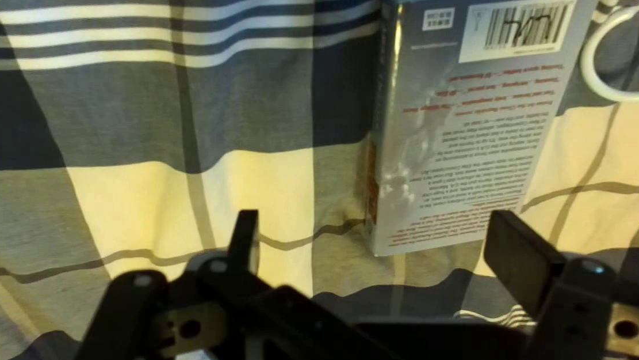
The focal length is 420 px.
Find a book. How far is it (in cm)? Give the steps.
Pixel: (466, 127)
Endpoints: (376, 108), (552, 121)
Span in the image = sqrt((552 - 376)^2 + (121 - 108)^2) = 176 px
Physical span: about 10.9 cm
Distance = focal length * physical span / span in the image = 420 * 10.9 / 176 = 26.0 cm
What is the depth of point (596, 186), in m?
0.336
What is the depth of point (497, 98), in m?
0.237
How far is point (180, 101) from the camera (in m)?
0.225
